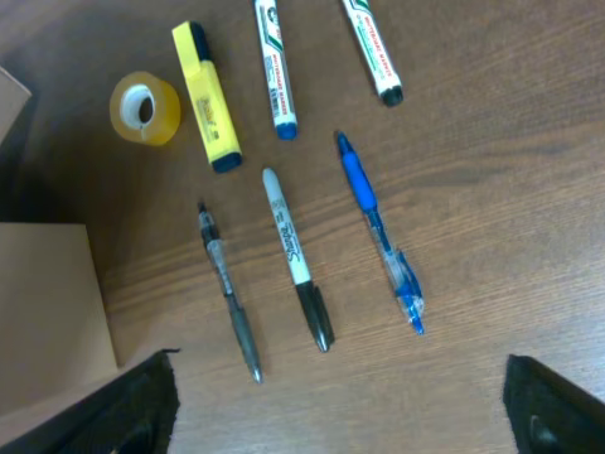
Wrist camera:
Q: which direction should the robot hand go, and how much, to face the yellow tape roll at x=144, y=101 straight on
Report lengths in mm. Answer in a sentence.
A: To center the yellow tape roll at x=144, y=101 on the tool axis, the gripper moves 168 mm to the left and 25 mm up.
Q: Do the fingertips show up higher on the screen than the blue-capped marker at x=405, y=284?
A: No.
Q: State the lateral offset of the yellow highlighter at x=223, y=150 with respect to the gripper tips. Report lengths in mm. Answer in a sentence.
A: The off-center distance of the yellow highlighter at x=223, y=150 from the gripper centerline is 91 mm to the left.
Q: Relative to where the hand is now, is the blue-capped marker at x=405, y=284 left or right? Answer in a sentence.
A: For alignment with the blue-capped marker at x=405, y=284, the direction of travel is right.
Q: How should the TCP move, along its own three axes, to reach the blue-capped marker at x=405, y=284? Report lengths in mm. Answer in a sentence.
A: Move the gripper 39 mm to the right, 75 mm down and 157 mm forward.
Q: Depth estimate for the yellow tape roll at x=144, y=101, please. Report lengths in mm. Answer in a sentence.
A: The yellow tape roll at x=144, y=101 appears at a camera distance of 338 mm.
